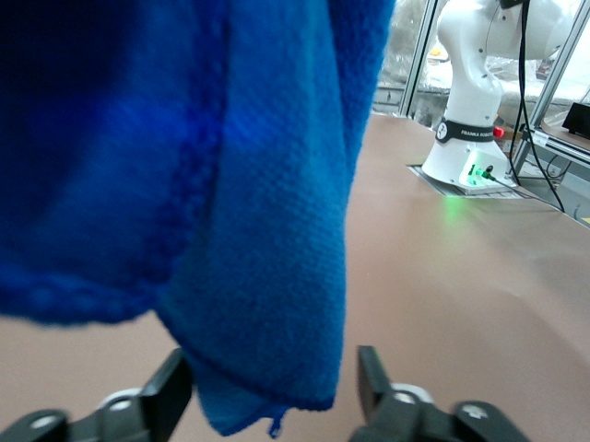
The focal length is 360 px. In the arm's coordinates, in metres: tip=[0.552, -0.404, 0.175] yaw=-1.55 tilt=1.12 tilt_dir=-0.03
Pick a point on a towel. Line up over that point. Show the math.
Towel: at (181, 135)
Going straight down, the gripper lands: below the picture
Gap right in the picture ≈ -0.021 m
Gap up in the picture ≈ -0.046 m (measured parallel to the ground, though from here the point appears above the landing spot)
Picture right, in the arm's axes = (cos(yaw), sin(yaw)) = (cos(-1.55), sin(-1.55)) = (0.021, -1.000)
Picture up, in the arm's axes = (-sin(yaw), cos(yaw)) = (1.000, 0.021)
Move = gap right · picture right + gap up · picture up = -0.021 · (0.021, -1.000) + (-0.046) · (1.000, 0.021) = (-0.046, 0.020) m
Goal = tip + move = (0.552, -0.404) + (-0.046, 0.020) = (0.506, -0.384) m
Distance to move = √((-0.046)² + 0.020²) = 0.050 m
Already lined up (within 0.02 m)? 0.050 ≥ 0.02, so no
